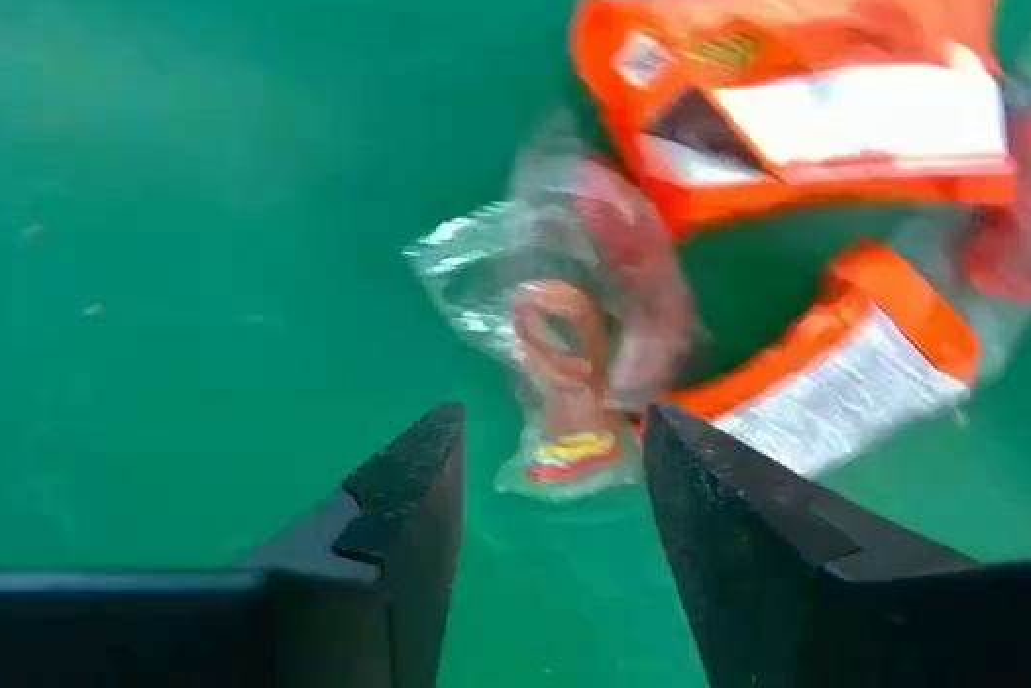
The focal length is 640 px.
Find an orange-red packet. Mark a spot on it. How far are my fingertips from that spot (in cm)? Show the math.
Where the fingertips would meet: at (571, 438), depth ≈ 10.9 cm
Orange-red packet: at (792, 91), depth ≈ 12.4 cm
Ahead = object depth − fingertip depth = 12.4 − 10.9 = 1.5 cm
Right of the fingertips ≈ 4.5 cm
Down from the fingertips ≈ -6.5 cm
Straight-line distance = √(ahead² + right² + down²) = √(1.5² + 4.5² + (-6.5)²) = 8.0 cm
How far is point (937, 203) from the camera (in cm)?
13.9
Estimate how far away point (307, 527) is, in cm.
6.5
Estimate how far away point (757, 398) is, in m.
0.143
